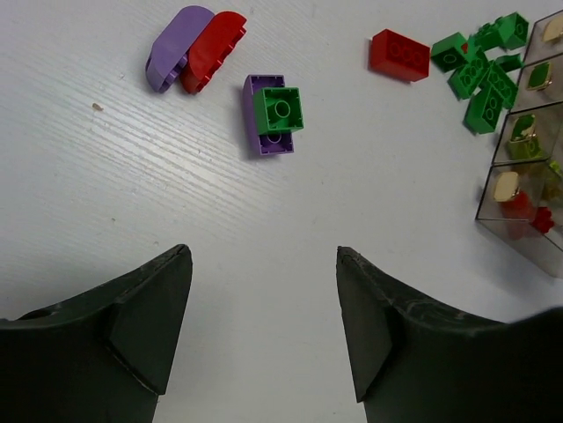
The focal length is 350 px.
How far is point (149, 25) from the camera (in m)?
0.255
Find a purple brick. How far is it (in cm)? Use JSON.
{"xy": [274, 144], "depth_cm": 28.6}
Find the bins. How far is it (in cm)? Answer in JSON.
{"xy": [528, 245], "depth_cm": 44.7}
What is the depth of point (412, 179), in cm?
38.4
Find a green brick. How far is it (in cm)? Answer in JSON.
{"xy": [280, 109], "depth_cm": 26.9}
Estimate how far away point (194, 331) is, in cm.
27.5
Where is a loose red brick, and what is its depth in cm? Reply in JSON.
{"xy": [399, 55], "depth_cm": 34.3}
